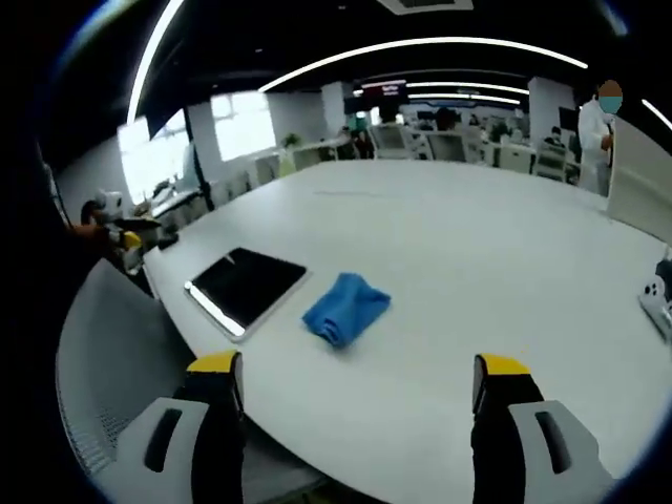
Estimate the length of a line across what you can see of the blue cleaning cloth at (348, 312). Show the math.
True span ≈ 5.9 cm
Endpoints: (327, 293), (365, 327)
Apparent span = sqrt((365 - 327)^2 + (327 - 293)^2) = 51 px
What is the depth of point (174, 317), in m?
0.285
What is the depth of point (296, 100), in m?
4.369
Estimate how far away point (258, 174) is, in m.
4.088
